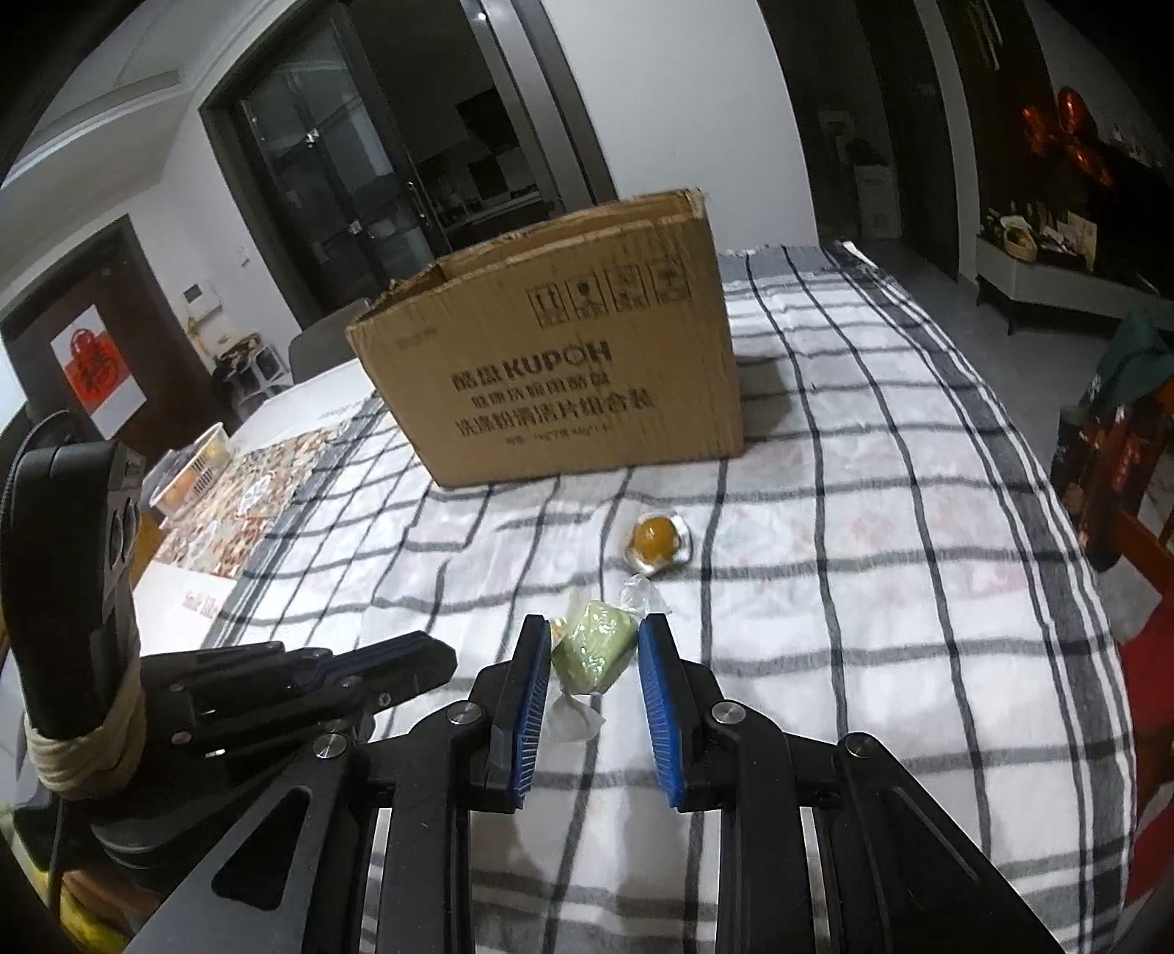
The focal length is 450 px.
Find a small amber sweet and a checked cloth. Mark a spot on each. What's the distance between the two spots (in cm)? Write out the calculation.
Small amber sweet: at (654, 538), depth: about 23.7 cm
Checked cloth: at (886, 574), depth: about 18.7 cm
Gap in the image plane: about 11.3 cm
Depth gap = 23.7 - 18.7 = 5.0 cm
Distance = sqrt(gap in the image plane^2 + depth gap^2) = sqrt(11.3^2 + 5.0^2) = 12.4 cm
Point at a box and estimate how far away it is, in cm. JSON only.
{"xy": [572, 343], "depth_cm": 23.5}
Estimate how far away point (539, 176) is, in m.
1.348
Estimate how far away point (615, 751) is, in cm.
17.5
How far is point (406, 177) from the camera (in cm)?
124.5
